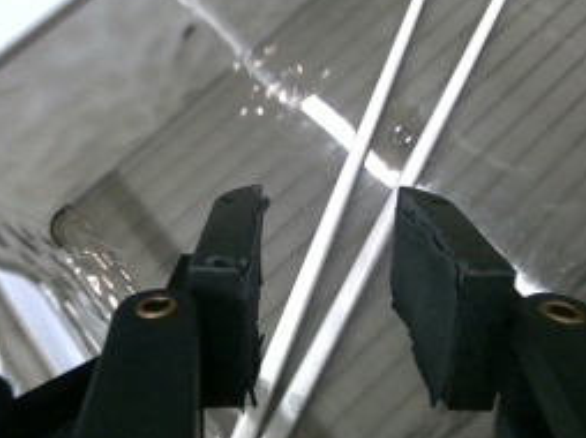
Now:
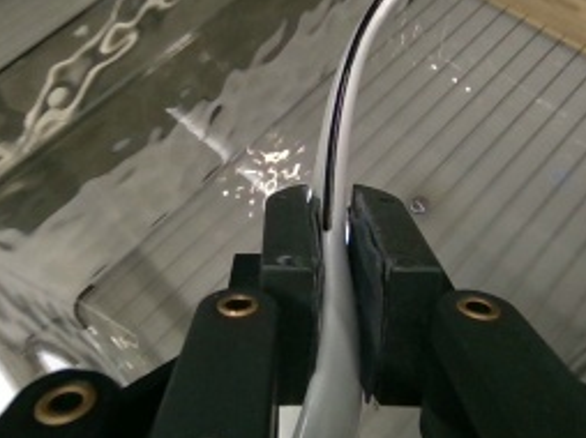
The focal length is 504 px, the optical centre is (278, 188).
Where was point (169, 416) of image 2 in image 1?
on the gripper
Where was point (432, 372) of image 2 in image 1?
on the gripper
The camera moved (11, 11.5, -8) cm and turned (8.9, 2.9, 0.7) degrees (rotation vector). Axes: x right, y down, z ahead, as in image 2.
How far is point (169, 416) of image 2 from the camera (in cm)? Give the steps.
Match in image 1: it moves with the camera, so can't triangulate
Depth by eye: about 5.0 cm
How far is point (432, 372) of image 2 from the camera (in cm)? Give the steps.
Match in image 1: it moves with the camera, so can't triangulate
Depth by eye: about 6.8 cm
